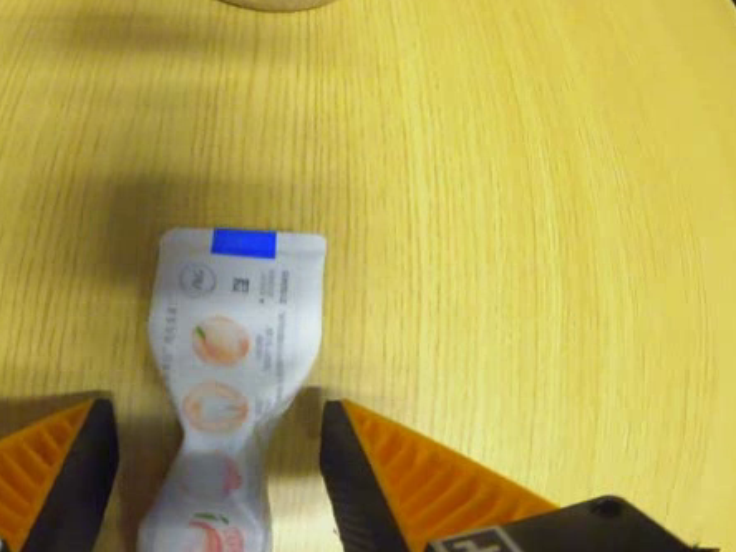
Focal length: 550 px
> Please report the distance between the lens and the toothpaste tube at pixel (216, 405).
131 millimetres
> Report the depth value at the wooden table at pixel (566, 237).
207 millimetres
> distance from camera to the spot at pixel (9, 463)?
98 millimetres
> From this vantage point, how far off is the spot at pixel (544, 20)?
239 millimetres
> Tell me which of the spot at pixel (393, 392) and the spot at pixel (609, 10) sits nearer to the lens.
the spot at pixel (393, 392)
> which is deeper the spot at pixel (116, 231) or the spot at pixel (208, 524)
the spot at pixel (116, 231)
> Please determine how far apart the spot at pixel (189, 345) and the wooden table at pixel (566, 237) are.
151 millimetres
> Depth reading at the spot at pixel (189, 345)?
132 millimetres
